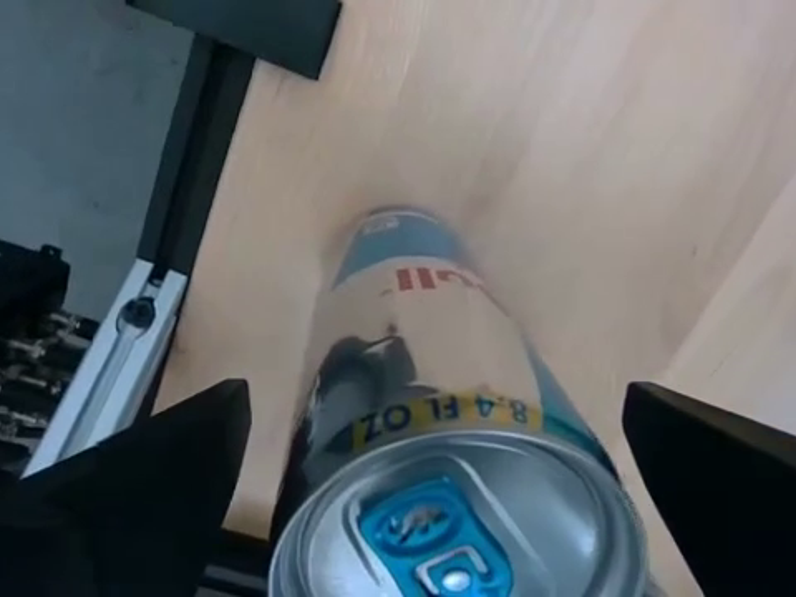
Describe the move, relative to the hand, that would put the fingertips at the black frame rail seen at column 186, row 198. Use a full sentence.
The gripper-frame move from the fingertips to the black frame rail seen at column 186, row 198 is 0.078 meters left, 0.025 meters up and 0.086 meters forward.
